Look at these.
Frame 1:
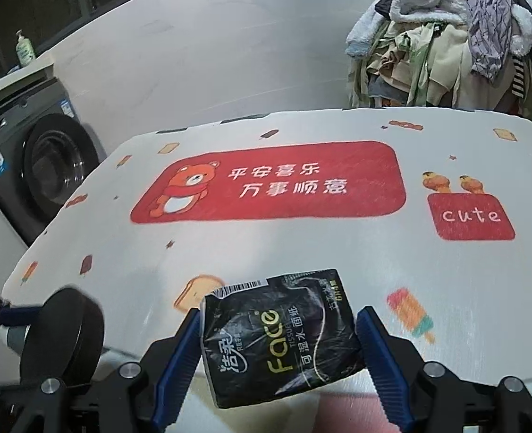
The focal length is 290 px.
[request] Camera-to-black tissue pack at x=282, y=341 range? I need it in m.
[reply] 0.104m
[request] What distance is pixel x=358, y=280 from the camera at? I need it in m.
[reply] 0.230m
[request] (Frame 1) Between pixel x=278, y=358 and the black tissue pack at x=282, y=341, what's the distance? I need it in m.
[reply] 0.007m
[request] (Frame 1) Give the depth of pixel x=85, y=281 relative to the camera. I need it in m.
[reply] 0.316m
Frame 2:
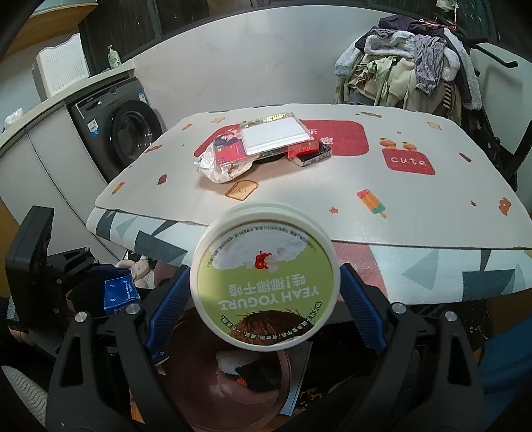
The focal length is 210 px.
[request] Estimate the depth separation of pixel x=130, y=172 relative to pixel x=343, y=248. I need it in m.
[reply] 0.265m
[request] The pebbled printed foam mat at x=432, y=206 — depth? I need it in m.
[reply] 0.208m
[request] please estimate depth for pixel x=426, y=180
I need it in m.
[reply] 0.241m
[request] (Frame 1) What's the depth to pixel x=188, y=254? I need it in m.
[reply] 0.307m
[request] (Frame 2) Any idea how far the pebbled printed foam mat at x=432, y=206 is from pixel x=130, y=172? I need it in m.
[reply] 0.663m
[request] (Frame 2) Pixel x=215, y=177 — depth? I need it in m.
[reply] 0.299m
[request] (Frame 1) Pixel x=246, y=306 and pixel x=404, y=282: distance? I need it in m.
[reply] 0.159m
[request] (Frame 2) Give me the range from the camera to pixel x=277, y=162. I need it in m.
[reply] 0.341m
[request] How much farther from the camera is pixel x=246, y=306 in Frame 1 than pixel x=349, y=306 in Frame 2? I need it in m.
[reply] 0.021m
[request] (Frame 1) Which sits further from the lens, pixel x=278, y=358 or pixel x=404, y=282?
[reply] Pixel x=404, y=282
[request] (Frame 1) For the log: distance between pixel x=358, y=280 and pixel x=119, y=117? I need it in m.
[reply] 1.335m
